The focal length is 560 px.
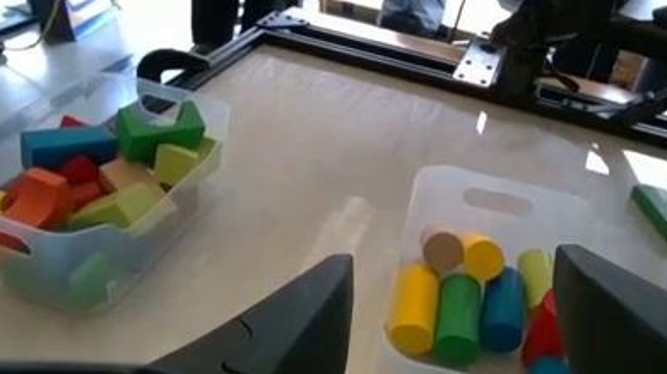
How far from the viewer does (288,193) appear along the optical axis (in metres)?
0.524

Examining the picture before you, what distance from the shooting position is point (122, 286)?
1.327 ft

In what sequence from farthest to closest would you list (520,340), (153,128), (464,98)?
1. (464,98)
2. (153,128)
3. (520,340)

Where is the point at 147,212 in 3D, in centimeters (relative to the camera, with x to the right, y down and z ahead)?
(-13.1, 1.8, 40.8)

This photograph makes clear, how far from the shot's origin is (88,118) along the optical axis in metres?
0.494

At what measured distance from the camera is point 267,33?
31.39 inches

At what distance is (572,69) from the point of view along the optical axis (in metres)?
1.019

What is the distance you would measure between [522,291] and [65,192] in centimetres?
33.5

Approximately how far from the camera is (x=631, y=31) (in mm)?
905

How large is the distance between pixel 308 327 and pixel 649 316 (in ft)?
0.150

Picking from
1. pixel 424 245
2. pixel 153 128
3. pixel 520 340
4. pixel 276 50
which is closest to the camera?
pixel 520 340

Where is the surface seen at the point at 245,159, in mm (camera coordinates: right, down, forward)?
(-86, -27, 562)

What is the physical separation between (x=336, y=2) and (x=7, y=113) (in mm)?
1732

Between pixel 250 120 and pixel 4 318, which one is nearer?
pixel 4 318

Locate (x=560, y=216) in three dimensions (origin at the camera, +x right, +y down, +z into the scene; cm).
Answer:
(17.8, 2.3, 42.1)

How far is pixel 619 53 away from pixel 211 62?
754mm

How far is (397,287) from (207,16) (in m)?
2.457

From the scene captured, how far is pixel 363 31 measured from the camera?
2.818 ft

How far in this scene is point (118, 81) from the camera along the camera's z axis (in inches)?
20.15

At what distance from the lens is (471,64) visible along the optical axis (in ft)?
2.527

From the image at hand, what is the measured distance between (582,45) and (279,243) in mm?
781

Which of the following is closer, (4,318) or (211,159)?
(4,318)

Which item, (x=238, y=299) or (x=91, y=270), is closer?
(x=91, y=270)
